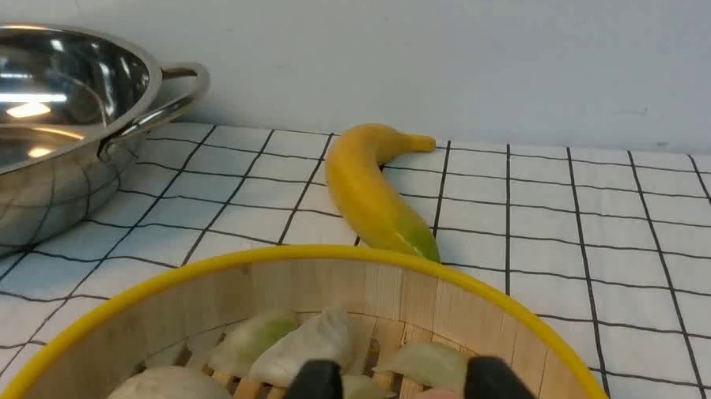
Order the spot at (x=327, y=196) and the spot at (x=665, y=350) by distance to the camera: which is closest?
spot at (x=665, y=350)

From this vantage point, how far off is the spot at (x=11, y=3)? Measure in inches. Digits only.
23.1

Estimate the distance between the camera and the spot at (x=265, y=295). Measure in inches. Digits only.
13.9

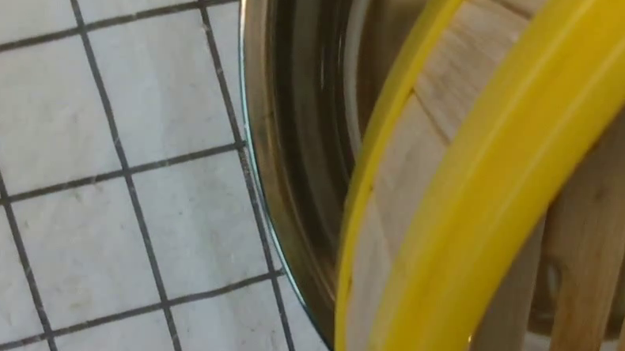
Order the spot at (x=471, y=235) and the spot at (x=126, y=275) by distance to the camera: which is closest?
spot at (x=471, y=235)

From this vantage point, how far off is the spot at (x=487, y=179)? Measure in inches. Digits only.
2.6

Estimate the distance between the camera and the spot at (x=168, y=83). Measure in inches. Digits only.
10.1

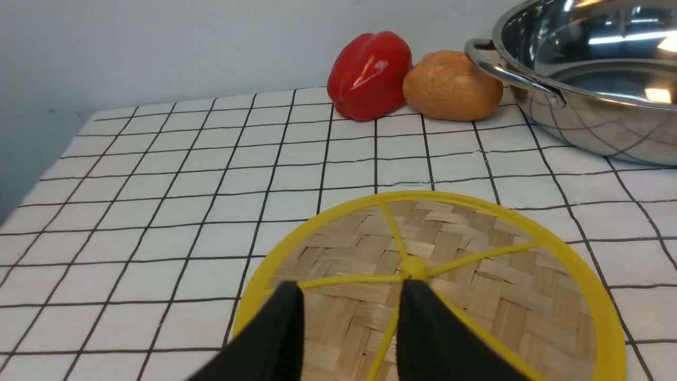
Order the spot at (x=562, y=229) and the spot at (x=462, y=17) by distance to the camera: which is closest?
spot at (x=562, y=229)

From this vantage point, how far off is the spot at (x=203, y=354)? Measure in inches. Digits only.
11.1

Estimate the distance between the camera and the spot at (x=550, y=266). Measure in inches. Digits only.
11.0

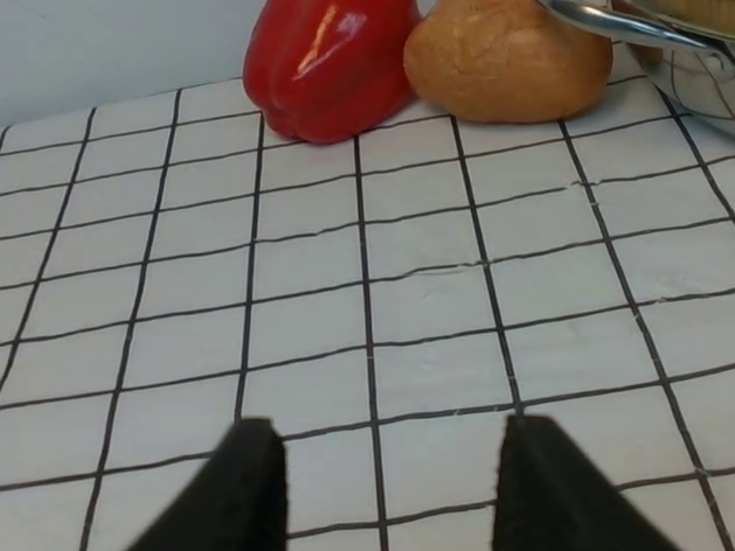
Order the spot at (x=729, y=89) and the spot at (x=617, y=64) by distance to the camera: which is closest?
spot at (x=729, y=89)

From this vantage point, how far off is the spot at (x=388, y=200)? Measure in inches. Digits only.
17.2

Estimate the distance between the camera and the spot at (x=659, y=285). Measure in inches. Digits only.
14.3

